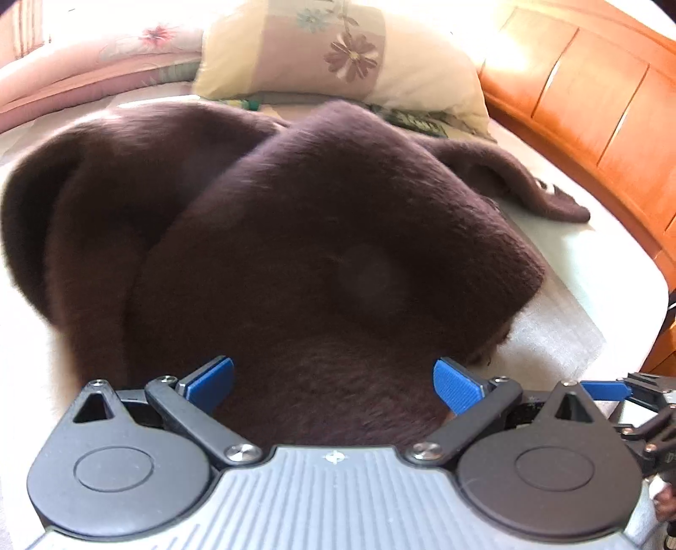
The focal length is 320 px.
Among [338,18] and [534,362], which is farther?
[338,18]

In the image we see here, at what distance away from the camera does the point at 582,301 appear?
36.4 centimetres

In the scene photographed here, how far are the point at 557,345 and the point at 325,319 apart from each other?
0.937 feet

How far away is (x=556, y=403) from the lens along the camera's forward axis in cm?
7.7

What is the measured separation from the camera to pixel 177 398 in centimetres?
8.7

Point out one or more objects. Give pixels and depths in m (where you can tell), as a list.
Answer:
- sweater [321, 254]: 0.216 m
- floral pillow [338, 51]: 0.525 m
- headboard [592, 93]

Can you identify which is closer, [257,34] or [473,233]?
[473,233]

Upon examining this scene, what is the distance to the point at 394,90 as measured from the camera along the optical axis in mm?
599

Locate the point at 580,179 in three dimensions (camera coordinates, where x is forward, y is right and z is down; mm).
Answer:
(698, 719, -304)

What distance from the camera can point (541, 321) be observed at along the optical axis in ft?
1.068

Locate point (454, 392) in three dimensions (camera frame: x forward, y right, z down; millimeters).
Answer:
(119, 48, 46)

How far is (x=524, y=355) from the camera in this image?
0.949 feet

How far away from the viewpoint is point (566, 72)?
0.630 metres

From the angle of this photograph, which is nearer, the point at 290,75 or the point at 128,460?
the point at 128,460

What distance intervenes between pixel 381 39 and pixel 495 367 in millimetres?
678

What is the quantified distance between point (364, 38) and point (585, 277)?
637 millimetres

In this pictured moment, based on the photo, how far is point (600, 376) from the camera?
278mm

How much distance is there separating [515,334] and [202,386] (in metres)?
0.315
